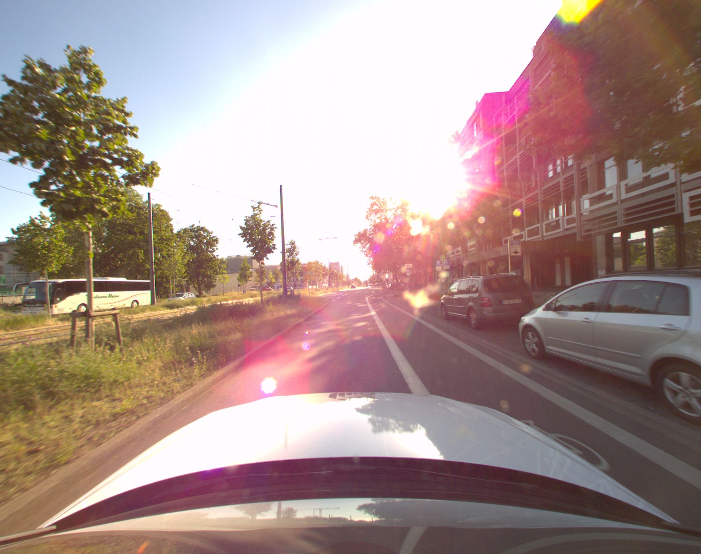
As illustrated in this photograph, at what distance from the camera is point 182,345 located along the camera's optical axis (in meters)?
6.36

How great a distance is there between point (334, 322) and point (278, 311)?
4539 millimetres

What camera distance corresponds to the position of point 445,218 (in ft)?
55.2

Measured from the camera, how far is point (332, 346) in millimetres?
7021

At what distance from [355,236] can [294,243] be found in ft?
89.2

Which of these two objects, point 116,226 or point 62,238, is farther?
point 116,226

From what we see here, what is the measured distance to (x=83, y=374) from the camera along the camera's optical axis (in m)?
4.29

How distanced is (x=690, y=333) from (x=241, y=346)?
24.5 feet

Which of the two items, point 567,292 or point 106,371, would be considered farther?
point 567,292

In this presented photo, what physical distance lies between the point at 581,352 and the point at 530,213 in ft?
89.4

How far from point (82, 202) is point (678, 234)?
19808 mm

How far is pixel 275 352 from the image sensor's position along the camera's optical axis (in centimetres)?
656

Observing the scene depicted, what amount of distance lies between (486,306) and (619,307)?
14.4 feet

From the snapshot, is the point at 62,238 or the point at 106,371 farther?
the point at 62,238

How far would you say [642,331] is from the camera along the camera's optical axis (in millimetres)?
3472

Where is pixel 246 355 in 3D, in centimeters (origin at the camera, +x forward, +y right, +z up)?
(585, -216, -161)

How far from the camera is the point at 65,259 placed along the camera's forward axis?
54.2 feet

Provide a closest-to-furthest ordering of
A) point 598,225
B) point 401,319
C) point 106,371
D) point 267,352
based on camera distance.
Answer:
point 106,371 → point 267,352 → point 401,319 → point 598,225

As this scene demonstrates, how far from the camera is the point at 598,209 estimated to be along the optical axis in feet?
53.1

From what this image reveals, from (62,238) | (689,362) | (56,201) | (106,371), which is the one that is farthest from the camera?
(62,238)

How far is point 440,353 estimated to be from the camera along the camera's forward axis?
624 centimetres

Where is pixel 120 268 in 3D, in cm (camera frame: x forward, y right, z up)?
(4466, -3636, 122)

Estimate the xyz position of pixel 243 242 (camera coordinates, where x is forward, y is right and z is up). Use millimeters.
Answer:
(15378, -5831, 1830)
